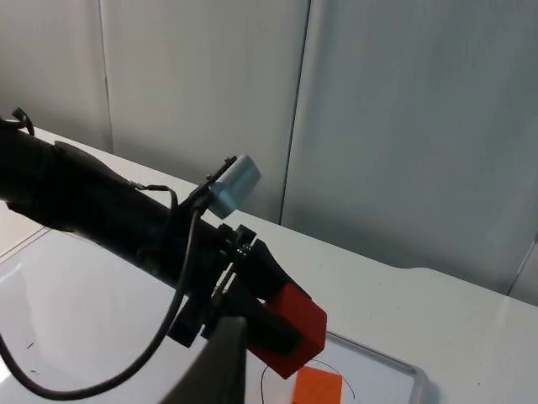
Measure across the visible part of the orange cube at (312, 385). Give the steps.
Real size: about 4.8 cm
Endpoints: (295, 385), (341, 385)
Apparent size = 341 - 295 = 46 px
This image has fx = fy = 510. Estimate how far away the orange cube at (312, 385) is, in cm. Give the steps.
Distance from the camera = focal length * real size / apparent size = 510 * 4.8 / 46 = 53.2 cm
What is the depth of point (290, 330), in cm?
40.6
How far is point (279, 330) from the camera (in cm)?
40.1
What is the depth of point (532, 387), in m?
0.643
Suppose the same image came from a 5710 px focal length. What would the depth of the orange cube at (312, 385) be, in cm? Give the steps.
Distance from the camera = focal length * real size / apparent size = 5710 * 4.8 / 46 = 595.8 cm
